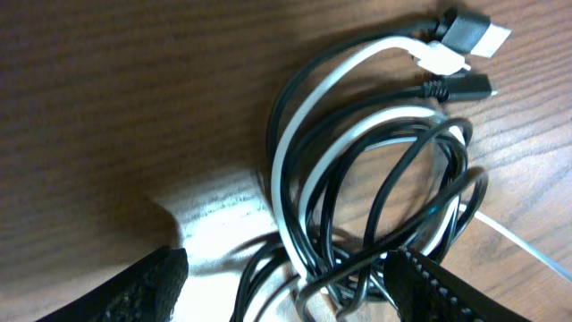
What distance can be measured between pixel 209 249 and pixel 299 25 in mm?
83

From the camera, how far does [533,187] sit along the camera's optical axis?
16.9 cm

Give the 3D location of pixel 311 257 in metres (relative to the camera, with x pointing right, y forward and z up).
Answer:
(0.009, 0.112, -0.037)

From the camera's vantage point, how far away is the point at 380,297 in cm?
13.7

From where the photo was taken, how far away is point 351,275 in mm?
124

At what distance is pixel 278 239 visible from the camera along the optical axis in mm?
115

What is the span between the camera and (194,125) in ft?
0.29

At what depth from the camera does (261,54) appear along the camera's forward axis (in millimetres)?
91

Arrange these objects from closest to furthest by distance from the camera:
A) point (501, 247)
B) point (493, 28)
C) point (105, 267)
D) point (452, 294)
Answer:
point (452, 294) → point (105, 267) → point (493, 28) → point (501, 247)

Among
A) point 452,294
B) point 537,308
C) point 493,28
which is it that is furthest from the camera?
point 537,308

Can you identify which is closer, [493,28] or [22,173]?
[22,173]

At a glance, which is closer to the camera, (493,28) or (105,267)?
(105,267)

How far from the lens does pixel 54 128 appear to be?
7.7cm

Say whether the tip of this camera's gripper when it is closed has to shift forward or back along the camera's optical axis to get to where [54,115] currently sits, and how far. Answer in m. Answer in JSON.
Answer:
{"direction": "back", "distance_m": 0.019}

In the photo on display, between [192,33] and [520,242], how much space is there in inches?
8.70

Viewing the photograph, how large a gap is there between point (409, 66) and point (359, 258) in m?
0.08

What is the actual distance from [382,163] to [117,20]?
0.10 metres

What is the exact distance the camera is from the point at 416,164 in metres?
0.13

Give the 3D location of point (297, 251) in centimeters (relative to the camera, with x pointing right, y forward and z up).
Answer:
(0.3, 11.0, -3.4)

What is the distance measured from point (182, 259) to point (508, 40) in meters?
0.16

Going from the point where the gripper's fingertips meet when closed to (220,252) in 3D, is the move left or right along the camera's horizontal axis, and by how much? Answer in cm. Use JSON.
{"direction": "left", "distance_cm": 2.4}

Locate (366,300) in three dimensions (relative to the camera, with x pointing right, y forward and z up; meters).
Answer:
(0.038, 0.138, -0.067)

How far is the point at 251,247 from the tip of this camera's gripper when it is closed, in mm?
21

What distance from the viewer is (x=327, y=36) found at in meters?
0.10

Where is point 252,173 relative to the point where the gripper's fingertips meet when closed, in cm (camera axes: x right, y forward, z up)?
(-1.2, 0.7, 3.0)

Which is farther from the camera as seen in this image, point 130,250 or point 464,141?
point 464,141

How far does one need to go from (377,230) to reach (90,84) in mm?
122
